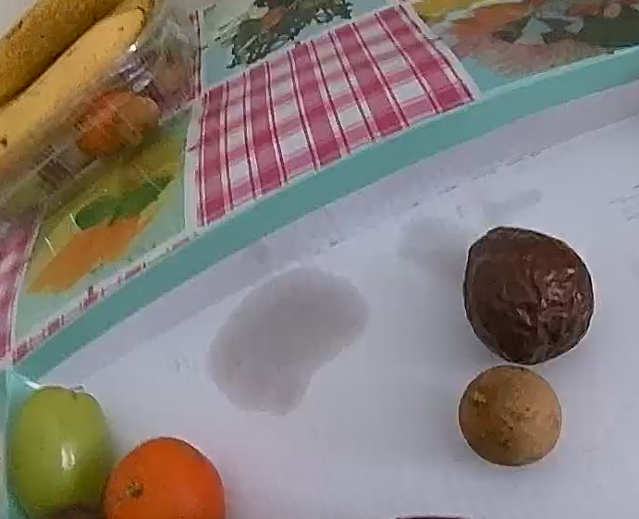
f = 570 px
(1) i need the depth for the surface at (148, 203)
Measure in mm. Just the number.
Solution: 268
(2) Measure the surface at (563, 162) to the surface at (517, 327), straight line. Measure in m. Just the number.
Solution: 0.080
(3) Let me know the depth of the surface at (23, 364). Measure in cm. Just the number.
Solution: 20.9
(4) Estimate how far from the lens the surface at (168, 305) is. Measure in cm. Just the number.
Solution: 20.9
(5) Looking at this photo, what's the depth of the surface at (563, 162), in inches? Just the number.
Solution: 7.2
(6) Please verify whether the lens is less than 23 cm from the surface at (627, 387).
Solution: yes
